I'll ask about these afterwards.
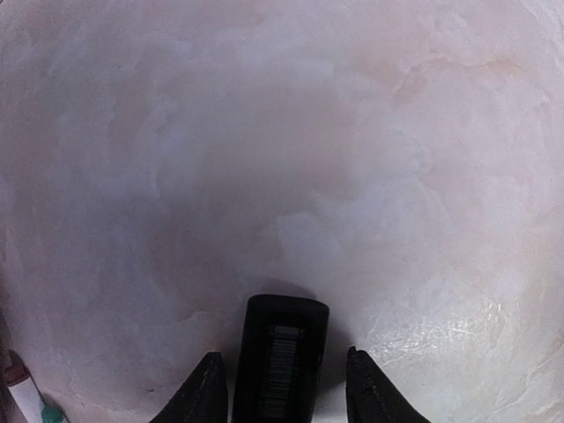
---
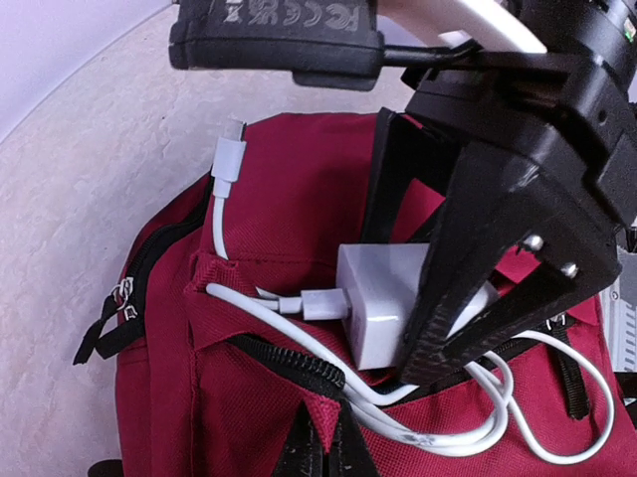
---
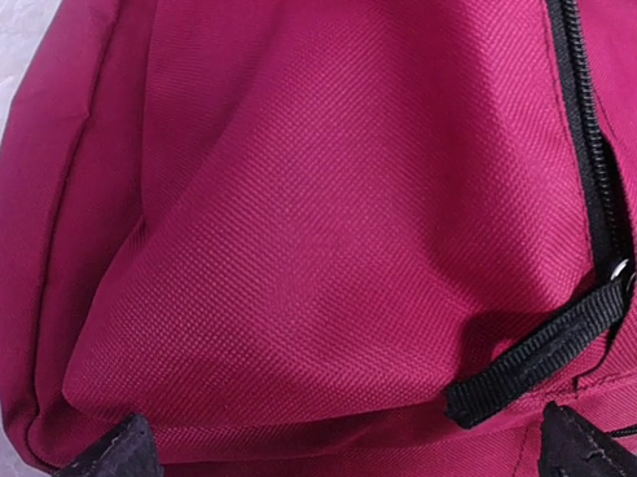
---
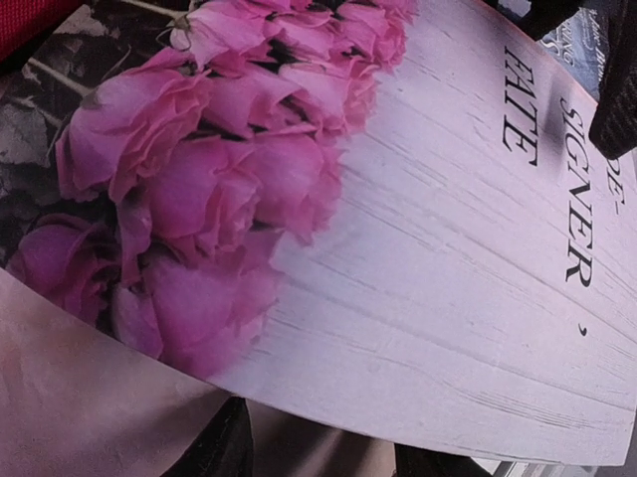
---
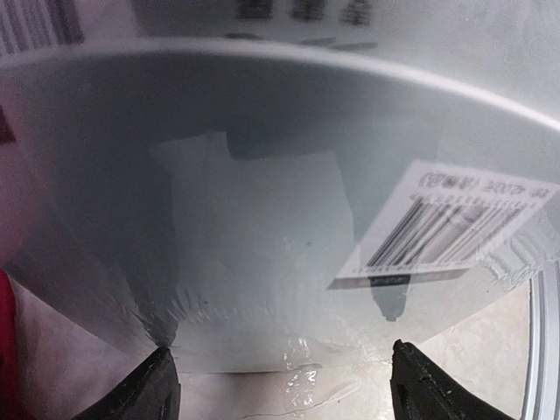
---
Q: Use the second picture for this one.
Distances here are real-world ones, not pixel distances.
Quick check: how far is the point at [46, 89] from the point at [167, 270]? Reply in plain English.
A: The estimated distance from the point at [167, 270] to the point at [46, 89] is 49.1 cm.
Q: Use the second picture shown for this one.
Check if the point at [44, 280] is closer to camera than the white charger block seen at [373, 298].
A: no
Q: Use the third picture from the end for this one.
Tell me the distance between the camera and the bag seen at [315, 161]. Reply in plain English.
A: The z-distance from the camera to the bag seen at [315, 161] is 9.8 cm.
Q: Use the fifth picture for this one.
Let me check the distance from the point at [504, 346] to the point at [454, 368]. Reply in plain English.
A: The straight-line distance between the point at [504, 346] and the point at [454, 368] is 5.3 cm.
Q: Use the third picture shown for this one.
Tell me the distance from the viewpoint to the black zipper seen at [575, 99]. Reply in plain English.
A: Seen from the camera, the black zipper seen at [575, 99] lies at a depth of 8.4 cm.
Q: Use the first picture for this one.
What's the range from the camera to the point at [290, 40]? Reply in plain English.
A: The depth of the point at [290, 40] is 8.9 cm.
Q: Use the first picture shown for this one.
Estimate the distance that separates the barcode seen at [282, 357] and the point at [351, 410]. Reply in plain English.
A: The segment joining the barcode seen at [282, 357] and the point at [351, 410] has a length of 3.1 cm.
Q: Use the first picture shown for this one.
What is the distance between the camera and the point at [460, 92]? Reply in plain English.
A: Measured from the camera, the point at [460, 92] is 9.0 cm away.
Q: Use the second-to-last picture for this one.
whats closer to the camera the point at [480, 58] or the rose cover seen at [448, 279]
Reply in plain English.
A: Comparing how far the point at [480, 58] and the rose cover seen at [448, 279] are from the camera, the nearer is the rose cover seen at [448, 279].
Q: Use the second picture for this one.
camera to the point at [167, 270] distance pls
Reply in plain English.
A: Relative to the camera, the point at [167, 270] sits at a depth of 15.8 cm.
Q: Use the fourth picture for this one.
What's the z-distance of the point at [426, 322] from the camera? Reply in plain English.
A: By my estimate, the point at [426, 322] is 6.4 cm from the camera.
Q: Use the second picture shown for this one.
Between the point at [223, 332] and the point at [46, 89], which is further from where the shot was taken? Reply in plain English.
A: Of the point at [46, 89] and the point at [223, 332], the more remote from the camera is the point at [46, 89].
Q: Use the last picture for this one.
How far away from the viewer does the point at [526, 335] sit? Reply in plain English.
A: The point at [526, 335] has a depth from the camera of 18.0 cm.
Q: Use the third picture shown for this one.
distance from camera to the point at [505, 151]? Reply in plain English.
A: The distance from the camera to the point at [505, 151] is 8.4 cm.
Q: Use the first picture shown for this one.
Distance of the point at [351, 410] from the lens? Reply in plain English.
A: The distance from the camera to the point at [351, 410] is 8.6 cm.
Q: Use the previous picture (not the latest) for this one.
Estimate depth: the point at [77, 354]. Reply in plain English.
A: The point at [77, 354] lies at roughly 8.2 cm from the camera.
